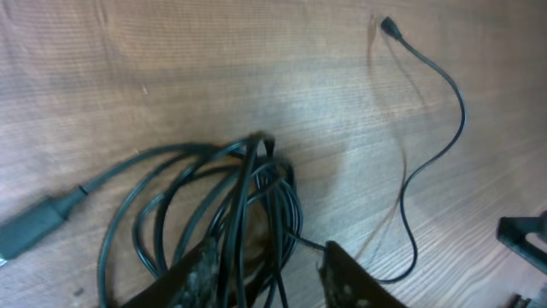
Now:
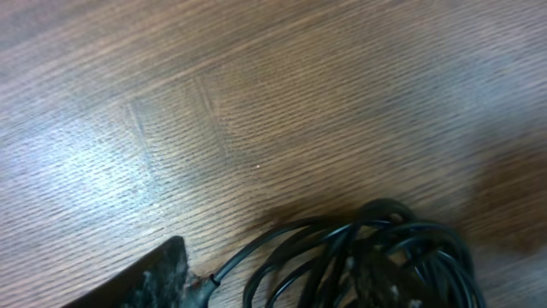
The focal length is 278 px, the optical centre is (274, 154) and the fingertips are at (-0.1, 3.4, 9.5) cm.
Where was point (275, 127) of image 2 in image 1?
[167, 60]
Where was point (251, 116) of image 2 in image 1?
[145, 43]
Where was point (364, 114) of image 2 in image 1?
[240, 72]
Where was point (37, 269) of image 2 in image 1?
out of view
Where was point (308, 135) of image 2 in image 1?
[194, 75]
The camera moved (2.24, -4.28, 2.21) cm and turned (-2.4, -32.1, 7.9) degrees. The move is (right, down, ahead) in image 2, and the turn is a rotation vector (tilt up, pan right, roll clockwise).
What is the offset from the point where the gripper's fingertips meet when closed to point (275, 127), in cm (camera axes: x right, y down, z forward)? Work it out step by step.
In image 1: (167, 60)
Lens distortion: small
Without the rotation = (167, 60) rotated by (2.4, 32.1, -7.9) degrees = (315, 57)
Shift in y = 57 - 127 = -70 px
Pixels from centre = 57 - 154 = -97 px
Depth = (focal length * move down - pixels from centre * move ahead) / shift = (278 * (-4.28) - (-97) * 2.21) / (-70) = (-1189.84 - (-214.37)) / (-70) = -975.47 / (-70) = 13.9 cm
Right of the camera = (x - centre x) * depth / focal length = (275 - 274) * 13.9 / 278 = 0.1 cm
Down from the camera = (y - centre y) * depth / focal length = (127 - 154) * 13.9 / 278 = -1.4 cm
From the fingertips = (right, down, depth) - fingertips = (0.1, -1.4, 13.9) - (-0.1, 3.4, 9.5) = (0.2, -4.8, 4.4) cm
Between the fingers? no
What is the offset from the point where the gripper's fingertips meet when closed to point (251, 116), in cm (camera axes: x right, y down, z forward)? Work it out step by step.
In image 1: (145, 43)
Lens distortion: small
Without the rotation = (145, 43) rotated by (2.4, 32.1, -7.9) degrees = (295, 48)
Shift in y = 48 - 116 = -68 px
Pixels from centre = 48 - 154 = -106 px
Depth = (focal length * move down - pixels from centre * move ahead) / shift = (278 * (-4.28) - (-106) * 2.21) / (-68) = (-1189.84 - (-234.26)) / (-68) = -955.58 / (-68) = 14.1 cm
Right of the camera = (x - centre x) * depth / focal length = (251 - 274) * 14.1 / 278 = -1.2 cm
Down from the camera = (y - centre y) * depth / focal length = (116 - 154) * 14.1 / 278 = -1.9 cm
From the fingertips = (right, down, depth) - fingertips = (-1.2, -1.9, 14.1) - (-0.1, 3.4, 9.5) = (-1.1, -5.3, 4.6) cm
Between the fingers? no
